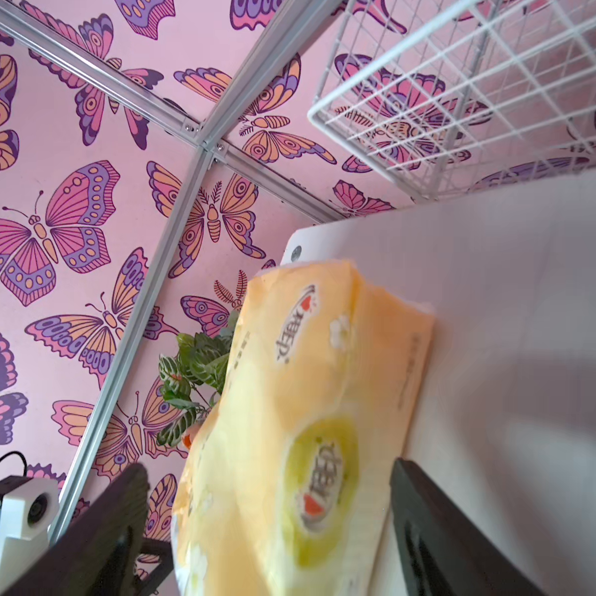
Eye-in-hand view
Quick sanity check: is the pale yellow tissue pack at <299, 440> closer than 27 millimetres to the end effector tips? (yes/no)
Yes.
